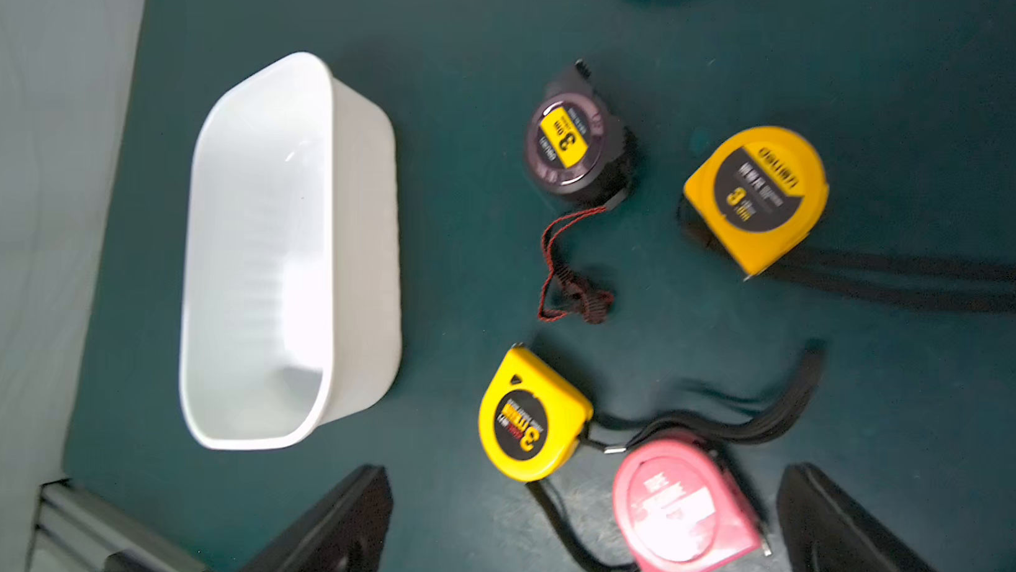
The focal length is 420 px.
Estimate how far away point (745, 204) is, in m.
0.203
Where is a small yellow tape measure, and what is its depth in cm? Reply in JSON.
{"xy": [758, 189], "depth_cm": 20.1}
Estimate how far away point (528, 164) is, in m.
0.242
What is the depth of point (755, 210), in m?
0.200
